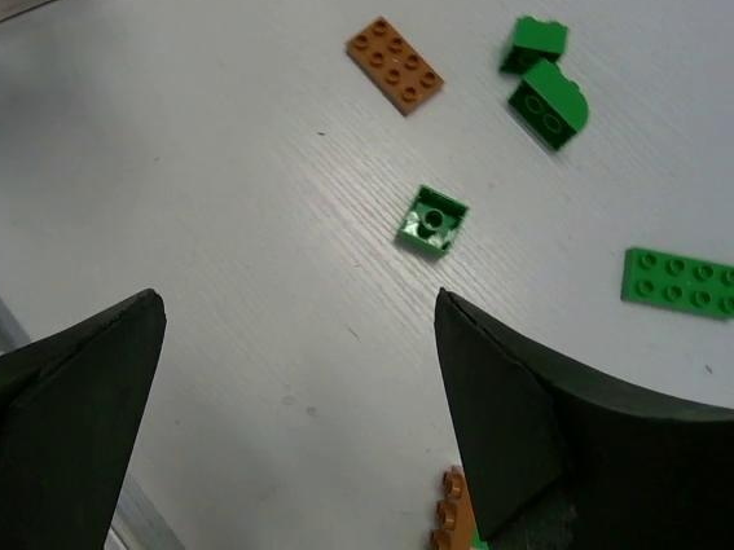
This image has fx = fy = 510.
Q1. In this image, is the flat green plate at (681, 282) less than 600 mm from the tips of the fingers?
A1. Yes.

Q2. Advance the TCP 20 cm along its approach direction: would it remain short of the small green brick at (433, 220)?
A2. No.

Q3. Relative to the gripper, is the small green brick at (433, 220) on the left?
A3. No.

